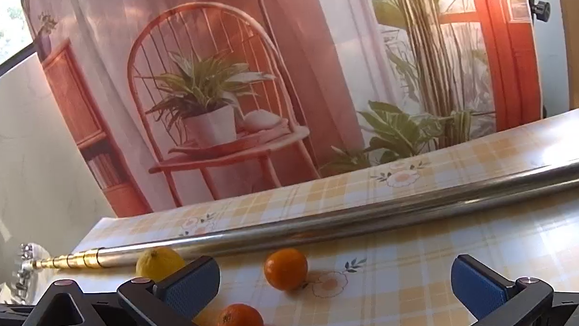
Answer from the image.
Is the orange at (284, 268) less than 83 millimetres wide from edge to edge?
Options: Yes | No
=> Yes
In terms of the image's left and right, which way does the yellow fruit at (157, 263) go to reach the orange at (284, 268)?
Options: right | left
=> right
